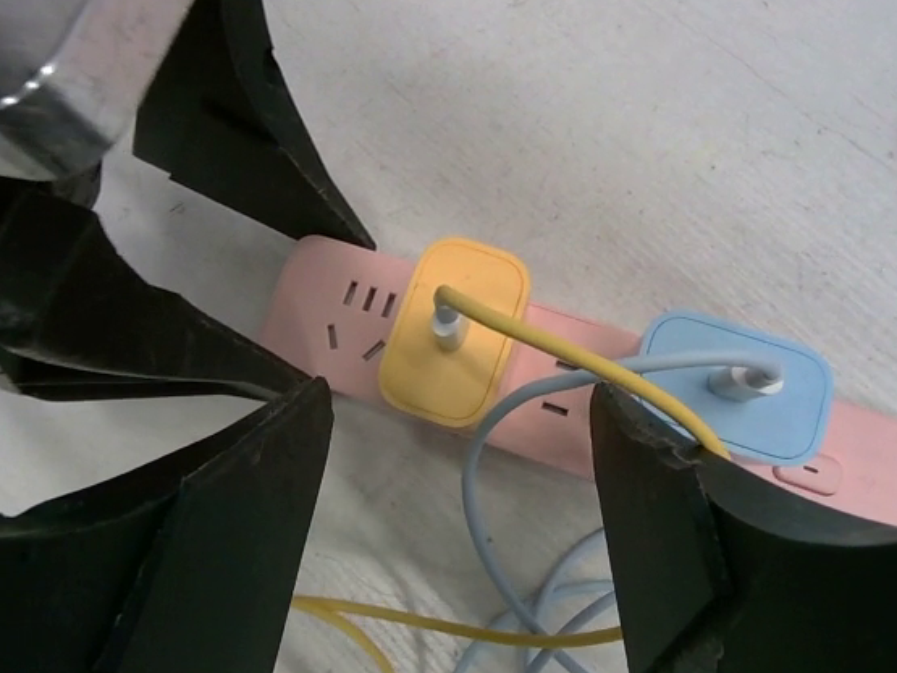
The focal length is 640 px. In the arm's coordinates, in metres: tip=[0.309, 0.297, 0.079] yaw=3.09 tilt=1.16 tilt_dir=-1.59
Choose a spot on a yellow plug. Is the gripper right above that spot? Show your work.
Yellow plug: pixel (446, 387)
Spot straight below the gripper: (458, 398)
Offset right in the picture ≈ -0.002 m
Offset up in the picture ≈ 0.002 m
Picture right, in the arm's axes = (cos(yaw), sin(yaw)) = (cos(3.09), sin(3.09)) = (-0.999, 0.052)
Picture up, in the arm's axes = (-sin(yaw), cos(yaw)) = (-0.052, -0.999)
Move = offset right * picture right + offset up * picture up = -0.002 * (-0.999, 0.052) + 0.002 * (-0.052, -0.999) = (0.002, -0.002) m
Target = tip + move = (0.309, 0.297) + (0.002, -0.002) = (0.311, 0.295) m
Distance to move = sqrt(0.002^2 + (-0.002)^2) = 0.003 m
Lined up (within 0.02 m)? 0.003 < 0.02, so yes
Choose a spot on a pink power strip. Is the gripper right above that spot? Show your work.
Pink power strip: pixel (881, 468)
Spot straight below the gripper: (458, 398)
Offset right in the picture ≈ 0.113 m
Offset up in the picture ≈ -0.013 m
Picture right, in the arm's axes = (cos(yaw), sin(yaw)) = (cos(3.09), sin(3.09)) = (-0.999, 0.052)
Picture up, in the arm's axes = (-sin(yaw), cos(yaw)) = (-0.052, -0.999)
Move = offset right * picture right + offset up * picture up = 0.113 * (-0.999, 0.052) + (-0.013) * (-0.052, -0.999) = (-0.112, 0.019) m
Target = tip + move = (0.309, 0.297) + (-0.112, 0.019) = (0.197, 0.316) m
Distance to move = sqrt((-0.112)^2 + 0.019^2) = 0.114 m
Lined up (within 0.02 m)? 0.114 >= 0.02, so no
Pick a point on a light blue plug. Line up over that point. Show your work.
Light blue plug: pixel (781, 427)
Spot straight below the gripper: (458, 398)
Offset right in the picture ≈ 0.068 m
Offset up in the picture ≈ -0.007 m
Picture right, in the arm's axes = (cos(yaw), sin(yaw)) = (cos(3.09), sin(3.09)) = (-0.999, 0.052)
Picture up, in the arm's axes = (-sin(yaw), cos(yaw)) = (-0.052, -0.999)
Move = offset right * picture right + offset up * picture up = 0.068 * (-0.999, 0.052) + (-0.007) * (-0.052, -0.999) = (-0.068, 0.011) m
Target = tip + move = (0.309, 0.297) + (-0.068, 0.011) = (0.241, 0.308) m
Distance to move = sqrt((-0.068)^2 + 0.011^2) = 0.069 m
Lined up to begin with (within 0.02 m)? 0.069 >= 0.02, so no
